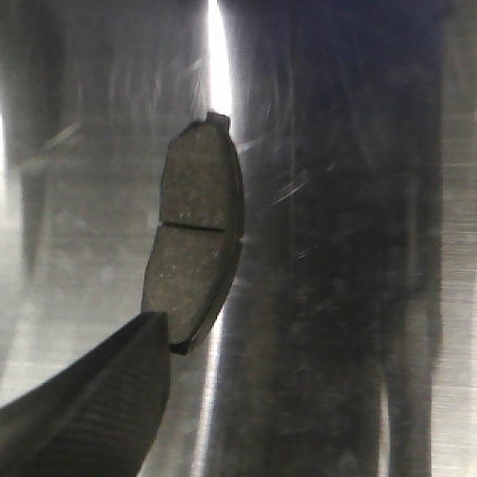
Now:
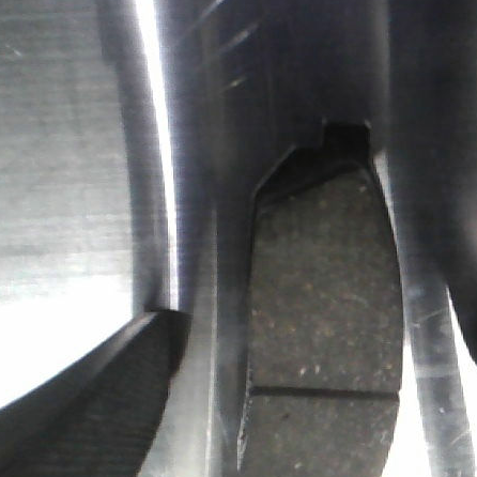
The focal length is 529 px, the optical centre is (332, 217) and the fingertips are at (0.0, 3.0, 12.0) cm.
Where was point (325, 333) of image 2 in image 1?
[193, 196]
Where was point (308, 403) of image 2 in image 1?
[182, 232]
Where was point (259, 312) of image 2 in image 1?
[165, 184]
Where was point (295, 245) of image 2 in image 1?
[184, 154]
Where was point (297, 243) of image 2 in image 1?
[185, 153]
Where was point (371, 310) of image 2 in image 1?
[214, 186]
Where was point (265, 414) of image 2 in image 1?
[162, 237]
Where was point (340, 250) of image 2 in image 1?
[203, 157]
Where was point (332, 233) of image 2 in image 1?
[200, 149]
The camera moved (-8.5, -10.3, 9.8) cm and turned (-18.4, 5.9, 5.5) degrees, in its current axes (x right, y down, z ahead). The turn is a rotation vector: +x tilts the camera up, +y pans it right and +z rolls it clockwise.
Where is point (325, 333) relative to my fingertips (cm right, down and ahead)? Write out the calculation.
Match in image 1: (193, 196)
Lens distortion: small
With the camera's turn undone = (193, 196) rotated by (18.4, -5.9, -5.5) degrees = (111, 32)
Shift in y = 32 − 333 = -301 px
Pixels from centre = 32 − 217 = -185 px
Depth = (focal length × move down − pixels from centre × move ahead) / shift = (529 × (-10.3) − (-185) × 9.8) / (-301) = (-5448.7 − (-1813)) / (-301) = -3635.7 / (-301) = 12.1 cm
Right of the camera = (x − centre x) × depth / focal length = (325 − 332) × 12.1 / 529 = -0.2 cm
Down from the camera = (y − centre y) × depth / focal length = (333 − 217) × 12.1 / 529 = 2.7 cm
From the fingertips = (right, down, depth) − fingertips = (-0.2, 2.7, 12.1) − (0.0, 3.0, 12.0) = (-0.2, -0.3, 0.1) cm
Between the fingers? yes
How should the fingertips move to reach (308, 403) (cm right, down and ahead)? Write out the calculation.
Match in image 1: (182, 232)
Lens distortion: small
With the camera's turn undone = (182, 232) rotated by (18.4, -5.9, -5.5) degrees = (107, 74)
Shift in y = 74 − 403 = -329 px
Pixels from centre = 74 − 217 = -143 px
Depth = (focal length × move down − pixels from centre × move ahead) / shift = (529 × (-10.3) − (-143) × 9.8) / (-329) = (-5448.7 − (-1401.4)) / (-329) = -4047.3 / (-329) = 12.3 cm
Right of the camera = (x − centre x) × depth / focal length = (308 − 332) × 12.3 / 529 = -0.6 cm
Down from the camera = (y − centre y) × depth / focal length = (403 − 217) × 12.3 / 529 = 4.3 cm
From the fingertips = (right, down, depth) − fingertips = (-0.6, 4.3, 12.3) − (0.0, 3.0, 12.0) = (-0.6, 1.3, 0.3) cm
Between the fingers? maybe
